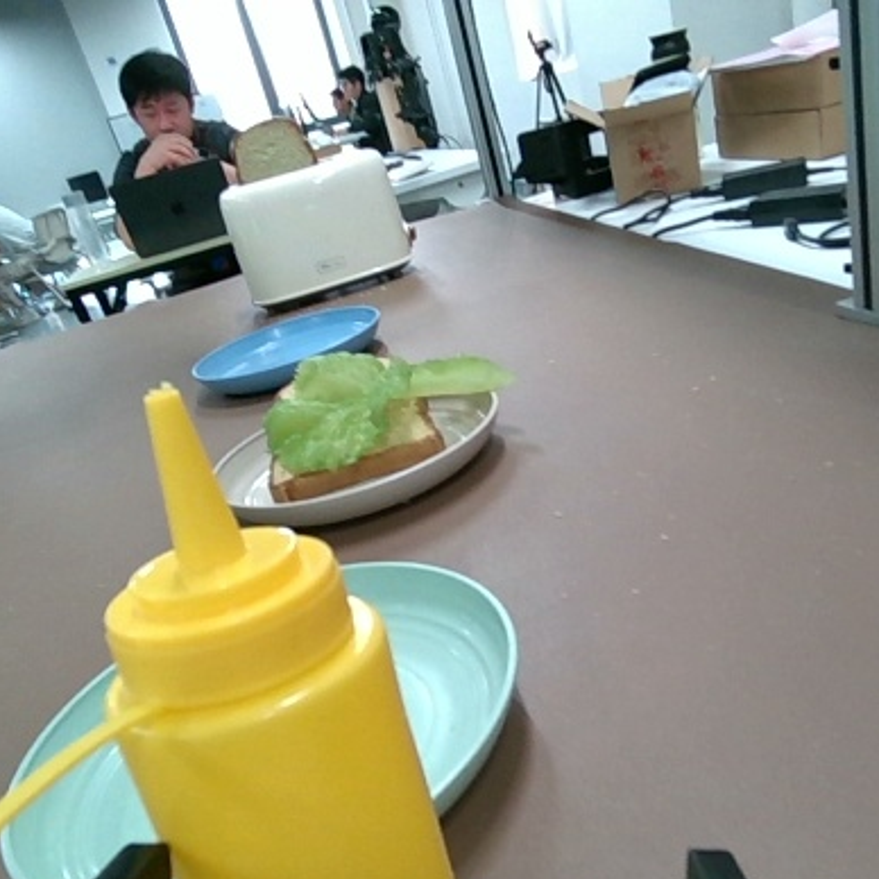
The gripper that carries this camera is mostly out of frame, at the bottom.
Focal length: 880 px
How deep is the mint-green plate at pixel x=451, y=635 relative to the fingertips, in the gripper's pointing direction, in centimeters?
21.0 centimetres
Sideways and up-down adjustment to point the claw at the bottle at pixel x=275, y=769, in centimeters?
left by 2.0 centimetres / up by 3.4 centimetres
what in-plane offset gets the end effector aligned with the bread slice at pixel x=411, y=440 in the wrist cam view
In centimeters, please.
left by 3.9 centimetres / up by 8.1 centimetres
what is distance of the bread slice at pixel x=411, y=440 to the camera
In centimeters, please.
56.6 centimetres
